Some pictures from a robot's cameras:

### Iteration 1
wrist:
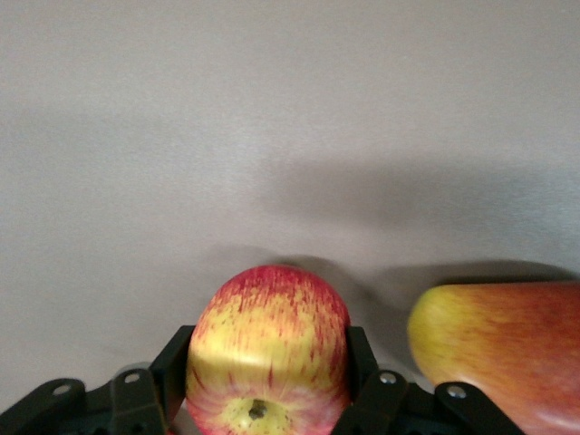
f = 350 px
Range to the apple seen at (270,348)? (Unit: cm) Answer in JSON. {"answer_cm": 11.7}
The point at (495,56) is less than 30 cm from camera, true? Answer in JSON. {"answer": true}

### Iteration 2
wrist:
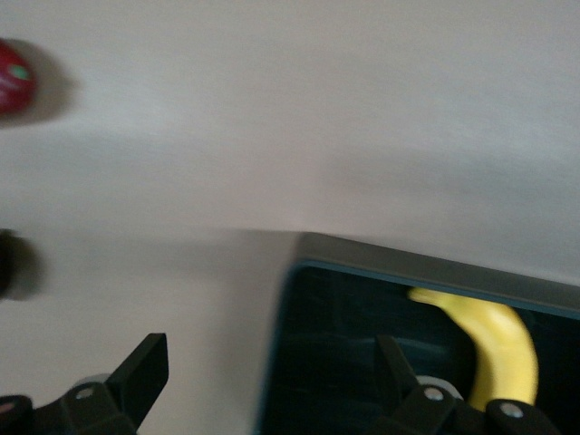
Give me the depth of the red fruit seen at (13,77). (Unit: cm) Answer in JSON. {"answer_cm": 23.8}
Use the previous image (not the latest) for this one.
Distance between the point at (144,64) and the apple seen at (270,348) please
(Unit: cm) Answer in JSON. {"answer_cm": 15.8}

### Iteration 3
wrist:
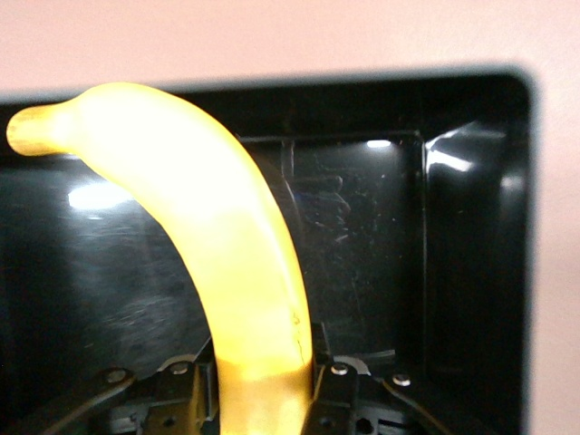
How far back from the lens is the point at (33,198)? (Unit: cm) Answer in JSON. {"answer_cm": 24.0}
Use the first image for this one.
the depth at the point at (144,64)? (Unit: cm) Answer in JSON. {"answer_cm": 18.3}
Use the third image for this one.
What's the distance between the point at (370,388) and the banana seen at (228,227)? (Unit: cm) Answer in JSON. {"answer_cm": 6.9}
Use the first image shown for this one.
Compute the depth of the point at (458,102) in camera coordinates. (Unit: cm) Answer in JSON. {"answer_cm": 16.4}
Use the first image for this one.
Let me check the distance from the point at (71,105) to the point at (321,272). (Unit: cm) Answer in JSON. {"answer_cm": 16.4}
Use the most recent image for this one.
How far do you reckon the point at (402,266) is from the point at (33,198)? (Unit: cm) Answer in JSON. {"answer_cm": 25.5}
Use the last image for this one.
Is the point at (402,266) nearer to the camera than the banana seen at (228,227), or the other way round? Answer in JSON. {"answer": "banana seen at (228,227)"}
